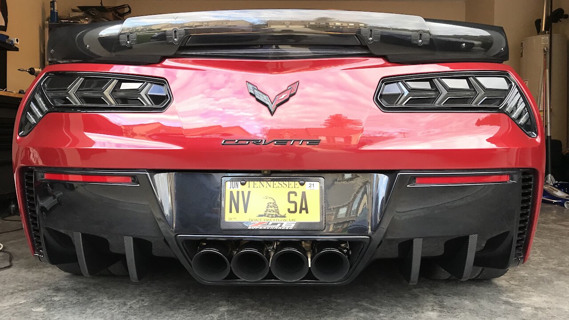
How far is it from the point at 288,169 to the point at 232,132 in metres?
0.18

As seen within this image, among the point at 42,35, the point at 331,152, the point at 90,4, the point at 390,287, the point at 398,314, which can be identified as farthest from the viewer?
the point at 90,4

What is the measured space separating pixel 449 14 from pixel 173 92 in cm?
993

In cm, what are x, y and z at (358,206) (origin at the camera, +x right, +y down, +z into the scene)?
(20, 12, 119)

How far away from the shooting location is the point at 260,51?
50.6 inches

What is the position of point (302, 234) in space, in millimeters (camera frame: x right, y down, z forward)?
(50, 200, 1191)

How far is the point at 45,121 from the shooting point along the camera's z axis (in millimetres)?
1288

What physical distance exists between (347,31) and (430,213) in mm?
563

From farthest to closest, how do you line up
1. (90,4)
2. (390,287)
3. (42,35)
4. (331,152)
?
(90,4), (42,35), (390,287), (331,152)

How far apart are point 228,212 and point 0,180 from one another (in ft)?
10.6

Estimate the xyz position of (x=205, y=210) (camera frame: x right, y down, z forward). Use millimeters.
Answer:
(-216, 138, 1200)

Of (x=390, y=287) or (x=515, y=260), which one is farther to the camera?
(x=390, y=287)

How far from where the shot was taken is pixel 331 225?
1.19m

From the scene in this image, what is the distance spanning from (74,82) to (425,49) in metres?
1.03

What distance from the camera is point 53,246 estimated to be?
54.2 inches

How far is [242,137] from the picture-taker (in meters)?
1.17

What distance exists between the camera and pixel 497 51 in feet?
4.26

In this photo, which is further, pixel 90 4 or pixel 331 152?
pixel 90 4

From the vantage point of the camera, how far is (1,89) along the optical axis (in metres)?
4.14

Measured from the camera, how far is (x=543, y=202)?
4527 millimetres

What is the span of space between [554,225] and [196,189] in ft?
10.1

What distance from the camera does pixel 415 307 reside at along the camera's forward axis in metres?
1.51

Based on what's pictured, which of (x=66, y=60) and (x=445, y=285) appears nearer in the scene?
(x=66, y=60)
